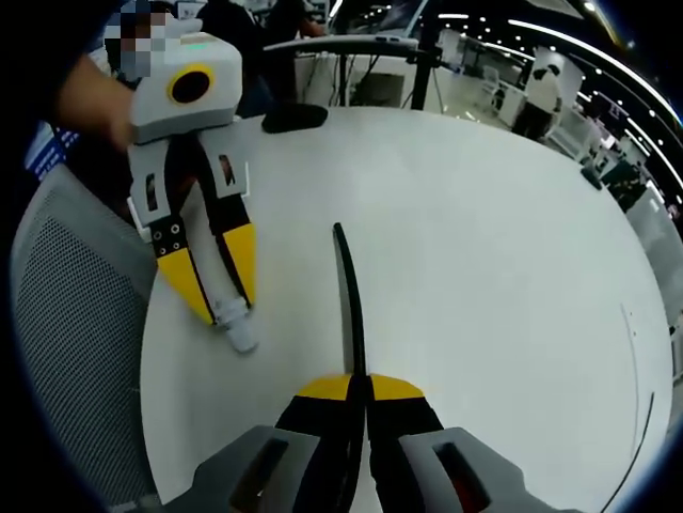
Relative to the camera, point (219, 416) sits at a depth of 9.9 cm.
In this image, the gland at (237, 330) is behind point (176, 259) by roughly 2.3 cm.
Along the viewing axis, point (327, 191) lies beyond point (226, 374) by 8.9 cm.
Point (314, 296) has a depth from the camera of 14.7 cm.
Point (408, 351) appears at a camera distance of 13.0 cm.
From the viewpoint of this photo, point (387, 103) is 164.8 cm away.
